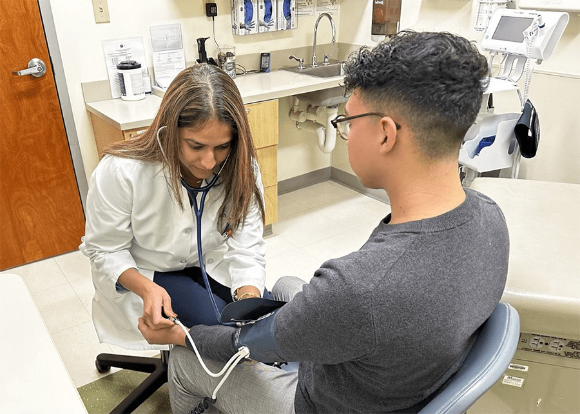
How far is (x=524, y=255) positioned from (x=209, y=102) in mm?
949

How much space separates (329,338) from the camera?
29.9 inches

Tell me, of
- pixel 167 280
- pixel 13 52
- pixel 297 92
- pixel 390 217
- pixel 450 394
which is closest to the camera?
pixel 450 394

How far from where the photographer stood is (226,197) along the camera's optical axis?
4.55ft

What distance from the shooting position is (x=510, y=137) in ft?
6.82

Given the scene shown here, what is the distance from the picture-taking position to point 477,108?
79 centimetres

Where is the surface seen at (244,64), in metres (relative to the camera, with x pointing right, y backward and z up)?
(-0.27, -2.89, 0.85)

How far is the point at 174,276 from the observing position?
56.0 inches

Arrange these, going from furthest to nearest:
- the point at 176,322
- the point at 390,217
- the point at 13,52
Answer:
the point at 13,52 → the point at 176,322 → the point at 390,217

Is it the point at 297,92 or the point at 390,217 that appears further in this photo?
the point at 297,92

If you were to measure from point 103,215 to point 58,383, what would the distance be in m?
0.60

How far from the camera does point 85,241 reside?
4.44 feet

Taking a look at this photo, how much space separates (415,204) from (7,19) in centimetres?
208

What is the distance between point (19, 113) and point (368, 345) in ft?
6.99

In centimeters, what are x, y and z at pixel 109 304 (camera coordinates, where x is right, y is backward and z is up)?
(-52, -140, -28)

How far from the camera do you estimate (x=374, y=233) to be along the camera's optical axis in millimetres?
819

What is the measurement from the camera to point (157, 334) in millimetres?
1184

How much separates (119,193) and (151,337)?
387mm

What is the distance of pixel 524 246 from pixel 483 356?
2.46 ft

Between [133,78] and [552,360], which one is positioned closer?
[552,360]

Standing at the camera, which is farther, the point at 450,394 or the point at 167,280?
the point at 167,280

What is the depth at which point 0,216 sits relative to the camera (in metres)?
2.34

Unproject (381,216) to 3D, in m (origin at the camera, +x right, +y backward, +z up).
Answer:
(0.57, -3.03, -0.06)
